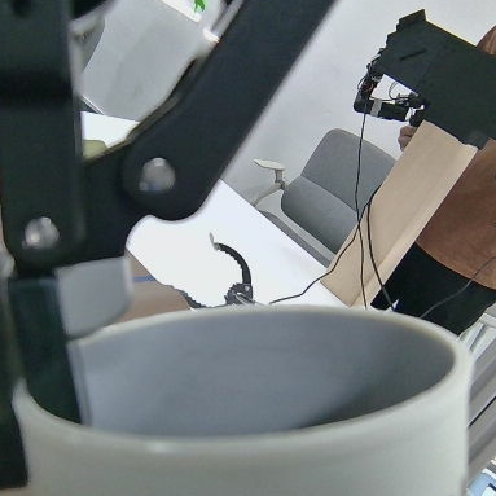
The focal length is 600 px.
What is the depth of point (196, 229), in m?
1.245
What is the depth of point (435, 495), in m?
0.099
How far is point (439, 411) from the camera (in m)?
0.097
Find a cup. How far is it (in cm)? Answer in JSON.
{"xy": [259, 448], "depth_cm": 8.4}
